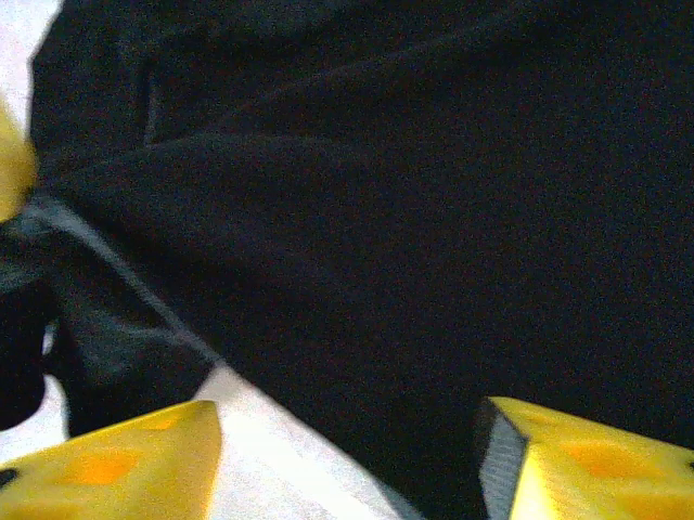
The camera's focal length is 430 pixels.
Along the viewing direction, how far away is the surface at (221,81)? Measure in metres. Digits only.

0.215

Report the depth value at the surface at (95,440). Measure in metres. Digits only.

0.072

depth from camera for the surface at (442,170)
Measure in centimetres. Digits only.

15.9

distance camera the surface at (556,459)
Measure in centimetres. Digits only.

6.4

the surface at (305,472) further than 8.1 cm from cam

yes

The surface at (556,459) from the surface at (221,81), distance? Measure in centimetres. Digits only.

21.5

